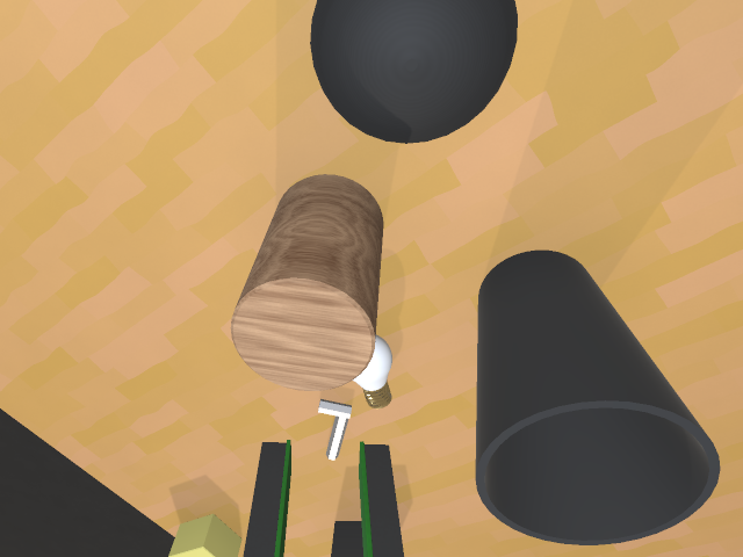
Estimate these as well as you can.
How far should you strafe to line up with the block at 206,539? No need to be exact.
Just about 3 inches left.
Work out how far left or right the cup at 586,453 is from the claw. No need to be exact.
Best guess: 4 inches right.
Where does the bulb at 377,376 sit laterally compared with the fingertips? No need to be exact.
Best guess: 1 inch right.
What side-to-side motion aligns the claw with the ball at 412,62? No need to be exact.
1 inch right to line up with the ball at 412,62.
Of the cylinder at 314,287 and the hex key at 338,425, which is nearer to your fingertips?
The cylinder, it's closer.
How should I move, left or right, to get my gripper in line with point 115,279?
Left for point 115,279.
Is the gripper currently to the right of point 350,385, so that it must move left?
No
